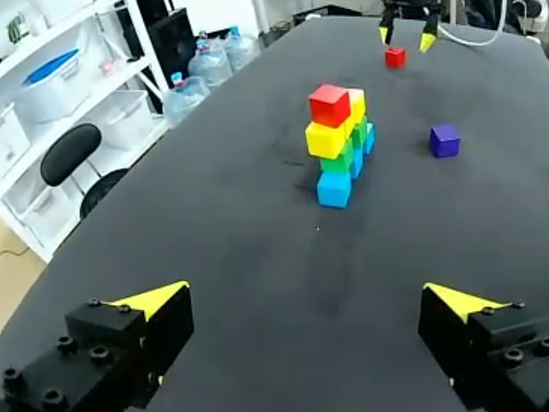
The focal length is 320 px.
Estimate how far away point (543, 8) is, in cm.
138.8
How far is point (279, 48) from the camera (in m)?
0.75
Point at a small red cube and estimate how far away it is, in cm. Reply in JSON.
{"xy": [396, 56], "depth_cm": 56.4}
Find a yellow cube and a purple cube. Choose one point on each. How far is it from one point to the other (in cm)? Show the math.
Yellow cube: pixel (325, 142), depth ~ 31.6 cm
Purple cube: pixel (445, 139), depth ~ 36.8 cm
Gap in the image plane ~ 15.6 cm
Depth gap = 36.8 - 31.6 = 5.2 cm
Straight-line distance = sqrt(gap in the image plane**2 + depth gap**2) = sqrt(15.6**2 + 5.2**2) = 16.4 cm
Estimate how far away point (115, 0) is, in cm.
125.3
